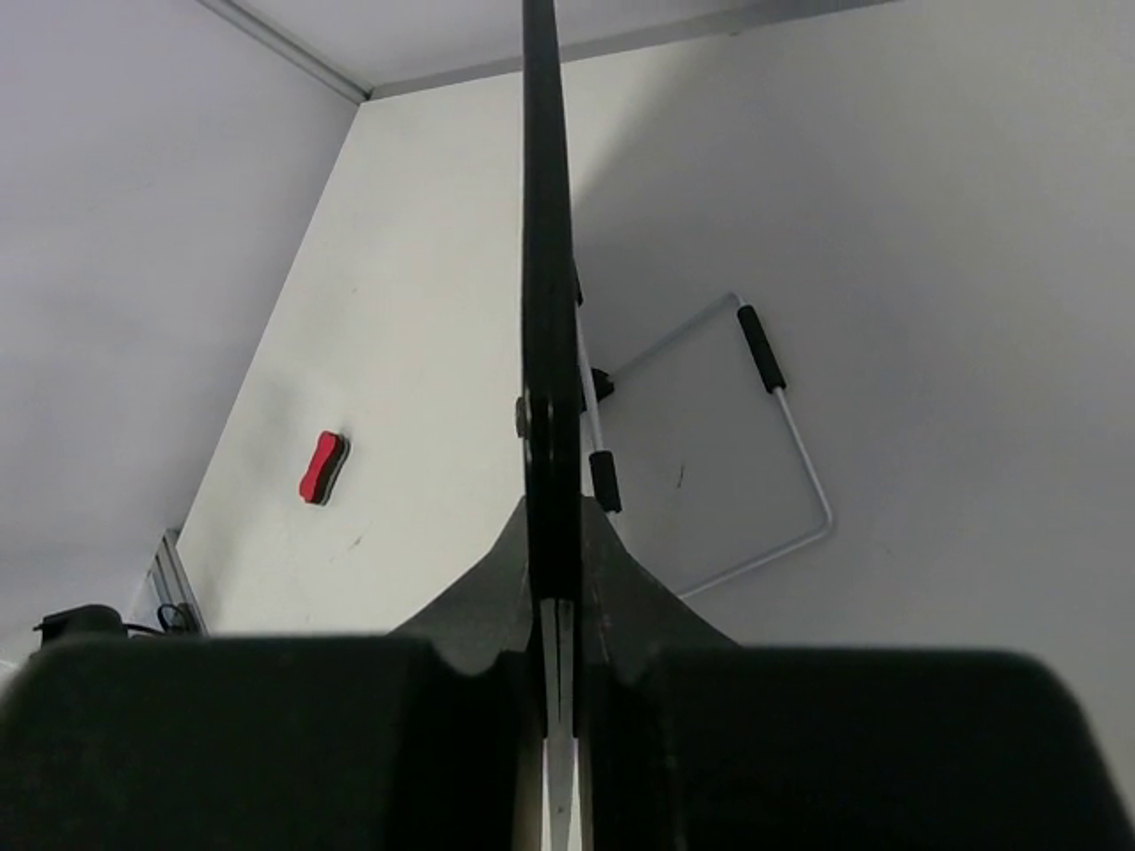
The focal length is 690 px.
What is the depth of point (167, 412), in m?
1.004
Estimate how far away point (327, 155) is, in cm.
102.9
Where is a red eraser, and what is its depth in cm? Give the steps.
Position in the image: (332, 447)
Opposite edges: (309, 503), (337, 434)
Span in the image = sqrt((337 - 309)^2 + (503 - 434)^2) = 74 px
Actual span ≈ 7.4 cm
Depth = focal length * actual span / span in the image = 690 * 7.4 / 74 = 69.0 cm
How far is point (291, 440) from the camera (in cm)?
80.7
